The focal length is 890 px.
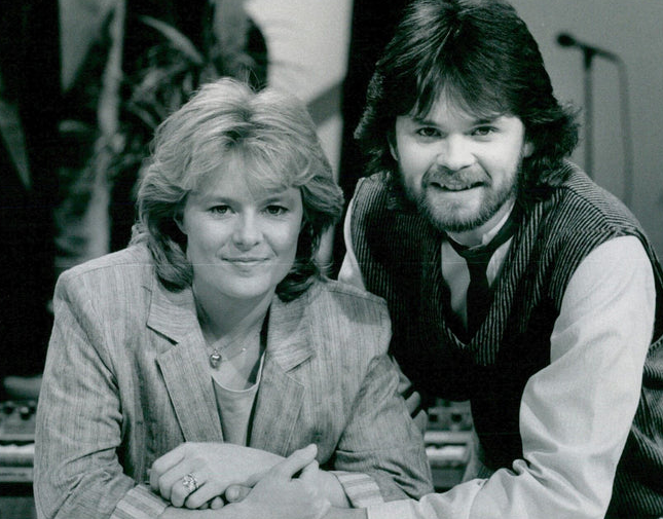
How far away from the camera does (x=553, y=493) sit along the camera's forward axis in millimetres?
2342

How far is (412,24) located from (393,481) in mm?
1255

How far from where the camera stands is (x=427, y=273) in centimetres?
250

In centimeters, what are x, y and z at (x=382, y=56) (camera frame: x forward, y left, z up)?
(249, -14, 57)

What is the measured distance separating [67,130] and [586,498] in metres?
1.78

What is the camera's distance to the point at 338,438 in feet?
8.10

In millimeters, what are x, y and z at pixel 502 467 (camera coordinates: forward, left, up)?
(2510, -481, -586)

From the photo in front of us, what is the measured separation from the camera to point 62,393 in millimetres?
2379

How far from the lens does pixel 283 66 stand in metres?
2.51

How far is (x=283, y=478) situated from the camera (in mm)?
2399

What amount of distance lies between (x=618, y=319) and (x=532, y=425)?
0.36 m

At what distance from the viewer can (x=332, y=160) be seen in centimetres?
249

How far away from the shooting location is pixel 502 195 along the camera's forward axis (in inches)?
95.3

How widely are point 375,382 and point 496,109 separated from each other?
81 cm

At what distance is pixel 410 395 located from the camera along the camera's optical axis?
2.56 metres

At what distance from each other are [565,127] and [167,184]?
1.11m

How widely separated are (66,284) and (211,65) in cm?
73

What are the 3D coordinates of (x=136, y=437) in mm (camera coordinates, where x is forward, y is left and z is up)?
(2429, 529, -482)
